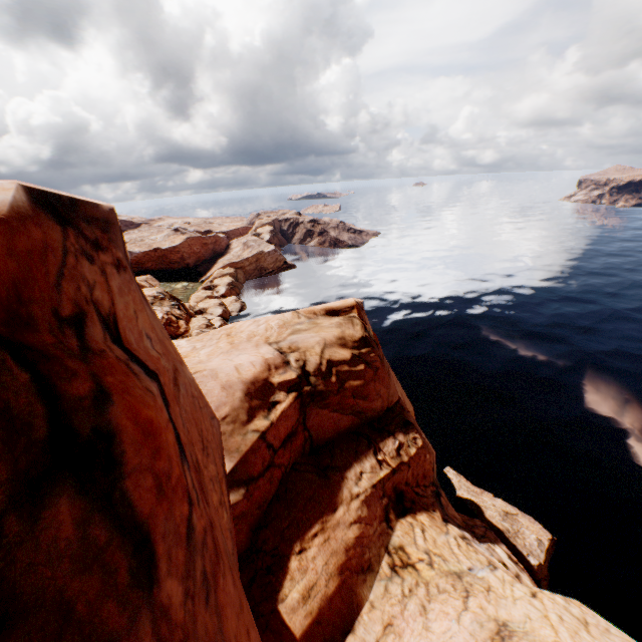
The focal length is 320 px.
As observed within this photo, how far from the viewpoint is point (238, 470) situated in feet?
38.7

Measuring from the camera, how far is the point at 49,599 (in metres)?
1.63

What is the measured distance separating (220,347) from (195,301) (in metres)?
55.1

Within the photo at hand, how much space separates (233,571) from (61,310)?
366 centimetres

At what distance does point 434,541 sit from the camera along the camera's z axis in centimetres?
1348

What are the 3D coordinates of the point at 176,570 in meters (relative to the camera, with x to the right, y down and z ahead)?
(-1.14, 1.96, 2.53)

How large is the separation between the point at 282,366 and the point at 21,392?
13955 mm

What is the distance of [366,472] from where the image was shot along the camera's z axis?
14820 millimetres

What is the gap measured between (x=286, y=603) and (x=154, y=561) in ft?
35.1

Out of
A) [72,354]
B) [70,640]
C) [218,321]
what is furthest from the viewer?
[218,321]

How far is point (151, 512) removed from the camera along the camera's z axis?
7.98 ft

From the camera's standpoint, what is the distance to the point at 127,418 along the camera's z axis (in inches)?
106

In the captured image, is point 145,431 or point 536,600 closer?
point 145,431

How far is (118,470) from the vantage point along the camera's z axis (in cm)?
236

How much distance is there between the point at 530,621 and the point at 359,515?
20.0ft

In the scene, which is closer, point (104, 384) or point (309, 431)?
point (104, 384)

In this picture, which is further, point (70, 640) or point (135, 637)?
point (135, 637)

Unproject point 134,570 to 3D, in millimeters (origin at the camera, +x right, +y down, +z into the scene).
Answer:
(-1208, 1618, 2084)

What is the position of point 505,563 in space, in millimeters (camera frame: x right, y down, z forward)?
(8539, 11238, 14891)

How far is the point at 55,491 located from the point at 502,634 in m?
13.7

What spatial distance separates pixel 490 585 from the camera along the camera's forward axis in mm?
11539

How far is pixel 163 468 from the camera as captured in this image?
9.31ft

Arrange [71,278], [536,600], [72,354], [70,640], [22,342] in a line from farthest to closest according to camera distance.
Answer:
[536,600], [71,278], [72,354], [22,342], [70,640]
